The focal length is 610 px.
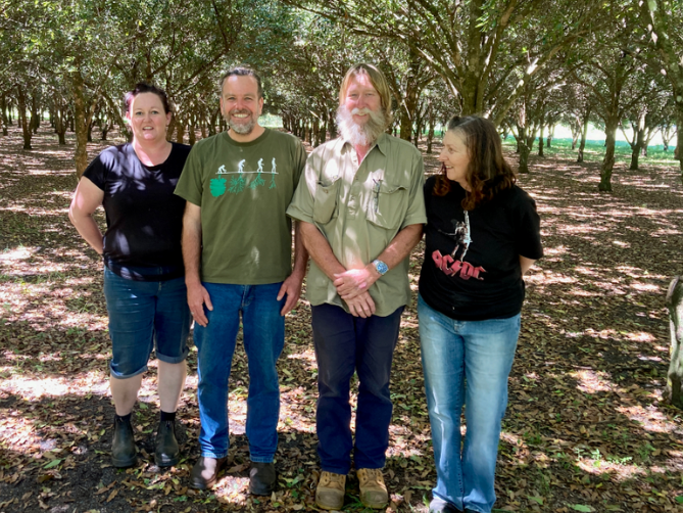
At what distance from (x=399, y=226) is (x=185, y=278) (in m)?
1.23

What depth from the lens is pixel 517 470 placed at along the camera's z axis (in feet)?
12.2

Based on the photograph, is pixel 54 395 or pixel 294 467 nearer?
pixel 294 467

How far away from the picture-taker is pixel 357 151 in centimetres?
309

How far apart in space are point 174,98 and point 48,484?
17.1 meters

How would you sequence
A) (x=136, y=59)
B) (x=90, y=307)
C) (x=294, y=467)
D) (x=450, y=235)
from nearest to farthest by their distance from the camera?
(x=450, y=235)
(x=294, y=467)
(x=90, y=307)
(x=136, y=59)

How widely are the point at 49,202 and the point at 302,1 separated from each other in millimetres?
7696

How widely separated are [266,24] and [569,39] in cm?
813

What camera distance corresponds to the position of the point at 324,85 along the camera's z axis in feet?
88.6

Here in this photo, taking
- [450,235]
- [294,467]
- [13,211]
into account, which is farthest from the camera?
[13,211]

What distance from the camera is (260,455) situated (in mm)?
3465

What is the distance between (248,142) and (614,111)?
17.8 m

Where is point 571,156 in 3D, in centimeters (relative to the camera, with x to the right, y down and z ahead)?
(1532, -667, 4203)

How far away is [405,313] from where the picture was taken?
7.06 meters

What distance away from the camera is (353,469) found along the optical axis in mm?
3543

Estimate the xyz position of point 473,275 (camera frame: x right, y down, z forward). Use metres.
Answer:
(0.61, 0.09, 2.90)

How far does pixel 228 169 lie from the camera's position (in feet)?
10.2

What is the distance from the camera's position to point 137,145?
327 cm

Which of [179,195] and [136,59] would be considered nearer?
[179,195]

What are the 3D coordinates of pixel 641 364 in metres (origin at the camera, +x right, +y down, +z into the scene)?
(2.59, 0.93, 5.49)

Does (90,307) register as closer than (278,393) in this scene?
No

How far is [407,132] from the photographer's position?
19233mm

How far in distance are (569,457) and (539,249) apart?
1.71 metres
